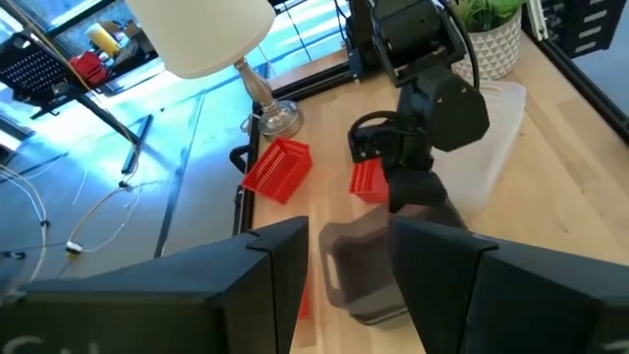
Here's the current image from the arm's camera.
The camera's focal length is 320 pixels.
Operator: Work out which of the spot at (142,76) and the spot at (137,222) is closer to the camera. Tell me briefly.
Robot: The nearer one is the spot at (137,222).
Operator: Which has the larger distance to the camera, the spot at (152,174) or the spot at (428,189)? Tell me briefly.
Robot: The spot at (152,174) lies farther out.
Operator: Report the depth value at the spot at (427,44). Tell me briefly.
Robot: Maybe 13.9 in.
Operator: What depth would a depth sensor at the camera report for the spot at (429,83)? Tell me briefly.
Robot: Approximately 12.2 in.
Operator: the depth at the spot at (512,227)? Tell me briefly.
Robot: The camera is 20.2 in from the spot at (512,227).
Operator: What is the Euclidean distance between the spot at (428,189) and the spot at (512,227)? Tell me briefly.
Robot: ~9.3 in
